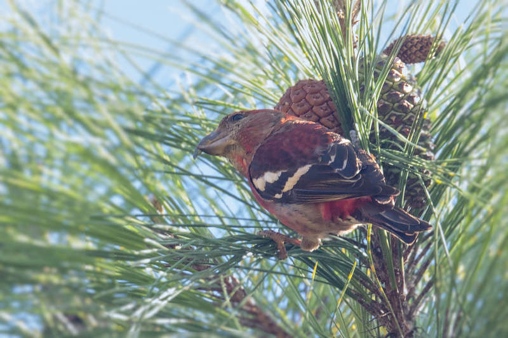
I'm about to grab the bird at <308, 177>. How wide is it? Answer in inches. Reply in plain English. From the image, the width of the bird at <308, 177> is estimated at 3.0 in.
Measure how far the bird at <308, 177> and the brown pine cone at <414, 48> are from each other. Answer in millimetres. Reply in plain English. Measured in 3D, the distance from the bird at <308, 177> to the brown pine cone at <414, 48> is 102 mm.
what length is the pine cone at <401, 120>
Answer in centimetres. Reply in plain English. Based on the photo, the length of the pine cone at <401, 120> is estimated at 8.9 cm.
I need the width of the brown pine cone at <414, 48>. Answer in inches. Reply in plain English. Edge to edge, the brown pine cone at <414, 48> spans 0.7 in.
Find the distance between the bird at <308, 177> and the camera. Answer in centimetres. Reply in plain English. The estimated depth of the bird at <308, 177> from the camera is 43.5 cm.
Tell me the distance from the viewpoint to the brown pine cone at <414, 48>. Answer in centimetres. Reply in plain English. Looking through the camera, the brown pine cone at <414, 48> is about 41.5 cm away.
